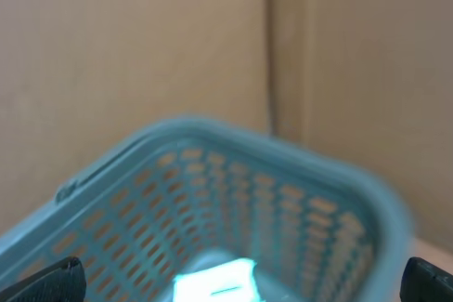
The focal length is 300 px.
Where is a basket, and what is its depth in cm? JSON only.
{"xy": [204, 195], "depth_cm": 41.6}
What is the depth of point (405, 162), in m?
0.49
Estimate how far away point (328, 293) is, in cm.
37.0
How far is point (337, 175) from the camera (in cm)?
27.8
